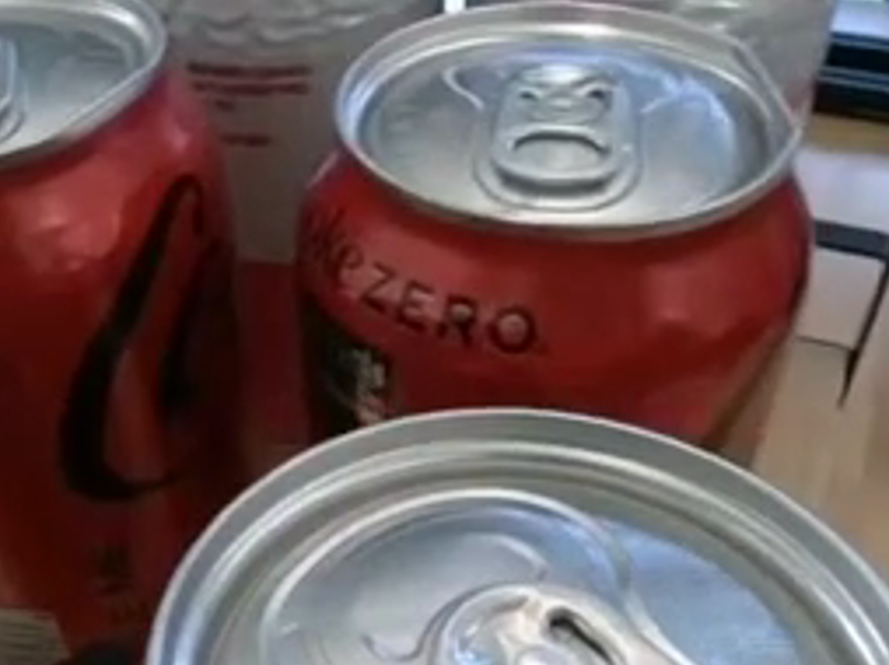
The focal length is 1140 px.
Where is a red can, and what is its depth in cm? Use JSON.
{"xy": [554, 215], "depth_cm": 11.9}
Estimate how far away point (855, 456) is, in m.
0.471
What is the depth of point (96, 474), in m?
0.159
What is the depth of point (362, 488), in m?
0.090
